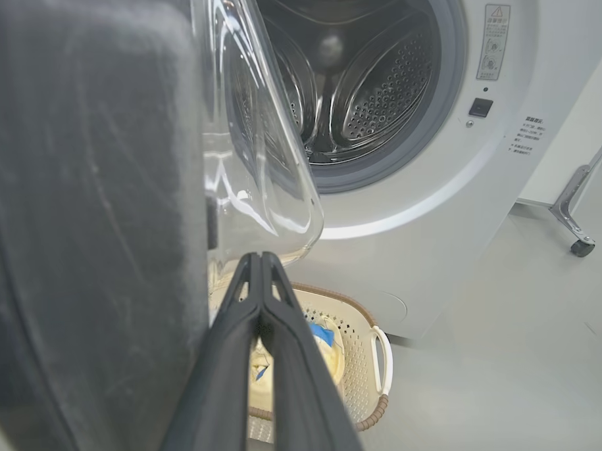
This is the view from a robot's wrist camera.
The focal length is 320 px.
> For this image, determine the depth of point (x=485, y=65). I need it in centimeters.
38.7
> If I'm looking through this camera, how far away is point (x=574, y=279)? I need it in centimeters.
97.5
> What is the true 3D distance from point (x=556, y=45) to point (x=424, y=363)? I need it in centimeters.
54.6
